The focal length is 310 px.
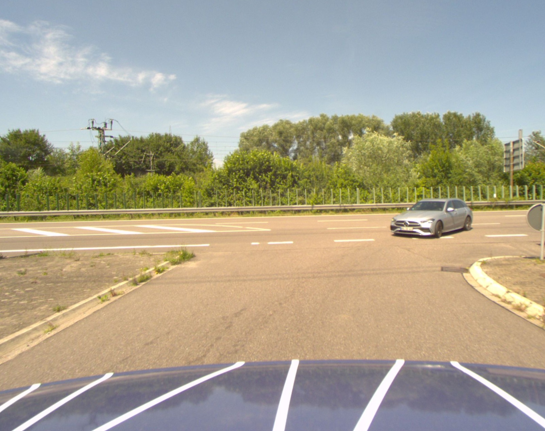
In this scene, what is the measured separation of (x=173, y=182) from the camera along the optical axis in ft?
85.9

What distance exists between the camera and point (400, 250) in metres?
9.67

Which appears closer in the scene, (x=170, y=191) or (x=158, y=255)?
(x=158, y=255)

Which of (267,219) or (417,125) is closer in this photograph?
(267,219)

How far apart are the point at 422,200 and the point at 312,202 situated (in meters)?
9.80

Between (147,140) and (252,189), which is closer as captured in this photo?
(252,189)

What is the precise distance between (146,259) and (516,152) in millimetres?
29301

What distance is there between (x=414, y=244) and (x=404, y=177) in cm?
1752

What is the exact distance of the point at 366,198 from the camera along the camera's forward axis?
83.8 ft

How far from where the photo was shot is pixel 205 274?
7.59 meters

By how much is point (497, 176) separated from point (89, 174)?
35.5 meters

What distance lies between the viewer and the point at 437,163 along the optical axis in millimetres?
25644

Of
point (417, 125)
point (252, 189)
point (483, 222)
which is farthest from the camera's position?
point (417, 125)

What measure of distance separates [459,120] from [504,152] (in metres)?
44.4

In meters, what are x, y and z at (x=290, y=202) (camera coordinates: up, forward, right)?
(1.07, 24.95, 1.56)

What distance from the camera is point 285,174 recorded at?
25.9 m

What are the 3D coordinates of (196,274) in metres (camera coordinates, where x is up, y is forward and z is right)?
(-1.39, 7.58, -1.75)

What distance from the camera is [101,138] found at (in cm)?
3273

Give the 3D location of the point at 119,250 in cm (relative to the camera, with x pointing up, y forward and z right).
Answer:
(-122, 1151, -535)

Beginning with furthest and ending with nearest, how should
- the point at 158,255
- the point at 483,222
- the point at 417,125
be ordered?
the point at 417,125 > the point at 483,222 > the point at 158,255

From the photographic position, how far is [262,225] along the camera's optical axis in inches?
707

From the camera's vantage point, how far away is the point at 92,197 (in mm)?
25577

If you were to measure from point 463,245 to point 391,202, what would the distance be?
545 inches
